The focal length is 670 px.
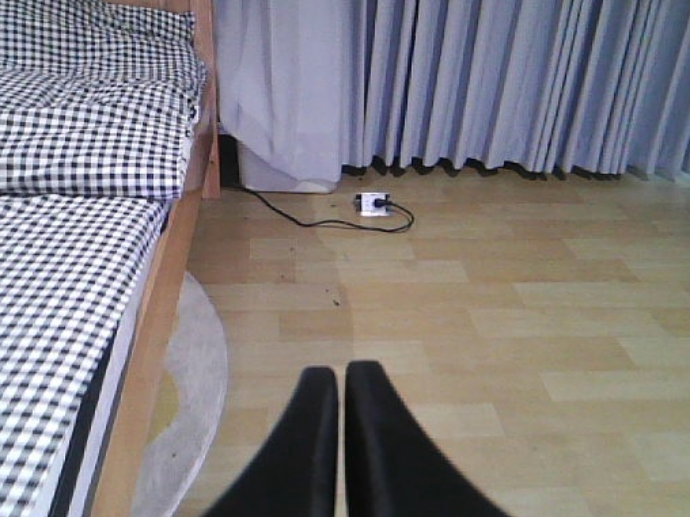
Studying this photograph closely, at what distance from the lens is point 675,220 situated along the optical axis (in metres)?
2.332

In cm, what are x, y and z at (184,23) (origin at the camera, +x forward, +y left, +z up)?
(192.9, 46.4, 67.8)

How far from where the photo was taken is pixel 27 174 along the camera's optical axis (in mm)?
1123

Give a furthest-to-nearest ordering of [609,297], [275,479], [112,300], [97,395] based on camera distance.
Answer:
[609,297], [112,300], [97,395], [275,479]

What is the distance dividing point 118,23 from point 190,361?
980 millimetres

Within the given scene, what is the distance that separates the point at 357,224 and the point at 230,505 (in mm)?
2105

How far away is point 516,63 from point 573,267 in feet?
2.530

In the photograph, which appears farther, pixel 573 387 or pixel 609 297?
pixel 609 297

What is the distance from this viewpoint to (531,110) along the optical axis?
2451 mm

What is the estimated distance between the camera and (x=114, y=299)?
92.6cm

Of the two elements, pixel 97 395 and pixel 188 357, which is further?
pixel 188 357

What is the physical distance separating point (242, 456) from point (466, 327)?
68.7cm

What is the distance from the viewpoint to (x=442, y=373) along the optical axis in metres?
1.572

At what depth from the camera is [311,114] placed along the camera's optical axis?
86.16 inches

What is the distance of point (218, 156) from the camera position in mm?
2203

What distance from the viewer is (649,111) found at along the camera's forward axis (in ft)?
8.141

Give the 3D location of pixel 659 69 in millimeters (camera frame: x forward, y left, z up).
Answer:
(2397, -1111, 669)

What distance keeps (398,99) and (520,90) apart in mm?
440

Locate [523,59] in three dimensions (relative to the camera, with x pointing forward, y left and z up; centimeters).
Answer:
(232.6, -61.6, 69.0)

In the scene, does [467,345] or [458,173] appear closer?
[467,345]

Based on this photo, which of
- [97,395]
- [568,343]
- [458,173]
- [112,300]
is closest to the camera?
[97,395]

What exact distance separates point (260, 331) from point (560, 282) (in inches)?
34.63

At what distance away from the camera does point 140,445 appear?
0.986 metres
